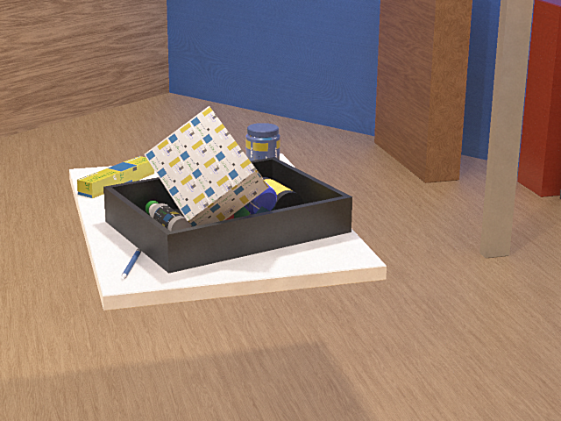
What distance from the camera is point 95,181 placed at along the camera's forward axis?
2.20 metres

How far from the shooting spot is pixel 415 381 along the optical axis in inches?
109.80

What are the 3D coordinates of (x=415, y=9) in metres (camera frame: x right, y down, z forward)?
(0.568, -0.844, 4.285)

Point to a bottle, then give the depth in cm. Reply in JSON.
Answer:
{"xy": [166, 216], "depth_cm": 199.0}

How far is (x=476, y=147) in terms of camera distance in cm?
468.6

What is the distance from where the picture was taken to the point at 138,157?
2364mm

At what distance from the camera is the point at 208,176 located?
1.91m

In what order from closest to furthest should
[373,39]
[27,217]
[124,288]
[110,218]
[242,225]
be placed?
1. [124,288]
2. [242,225]
3. [110,218]
4. [27,217]
5. [373,39]

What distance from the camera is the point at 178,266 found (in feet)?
6.05

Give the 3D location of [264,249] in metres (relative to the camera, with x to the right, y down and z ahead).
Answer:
(-0.031, 0.074, 1.933)

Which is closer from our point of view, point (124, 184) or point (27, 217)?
point (124, 184)

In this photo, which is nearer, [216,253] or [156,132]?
[216,253]

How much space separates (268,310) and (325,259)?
51.86 inches

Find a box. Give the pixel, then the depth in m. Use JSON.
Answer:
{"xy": [114, 176], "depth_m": 2.247}

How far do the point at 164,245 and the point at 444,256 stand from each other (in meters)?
1.95

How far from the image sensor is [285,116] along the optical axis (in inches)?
209.97

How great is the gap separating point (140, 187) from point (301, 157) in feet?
8.66

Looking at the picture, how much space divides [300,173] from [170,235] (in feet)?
1.38

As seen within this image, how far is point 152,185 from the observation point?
2.10 metres
